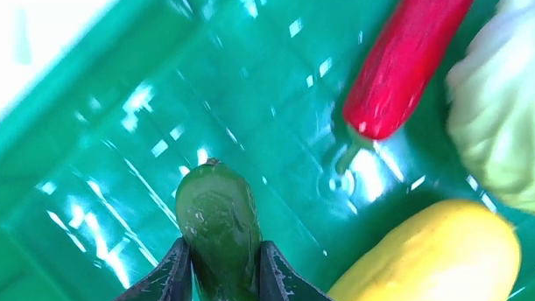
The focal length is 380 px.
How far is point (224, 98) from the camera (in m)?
0.206
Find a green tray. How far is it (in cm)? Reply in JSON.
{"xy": [209, 71], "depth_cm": 20.5}
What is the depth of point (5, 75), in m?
0.220
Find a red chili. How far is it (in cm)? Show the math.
Location: (410, 46)
Edges: (379, 35), (437, 67)
Size in the image = √((437 − 379)² + (67 − 35)²) = 66 px
Actual size ≈ 3.0 cm
Depth = focal length × actual size / size in the image = 380 × 3.0 / 66 = 17.3 cm
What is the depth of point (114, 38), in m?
0.146
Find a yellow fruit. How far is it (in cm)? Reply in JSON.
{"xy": [436, 275], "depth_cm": 15.9}
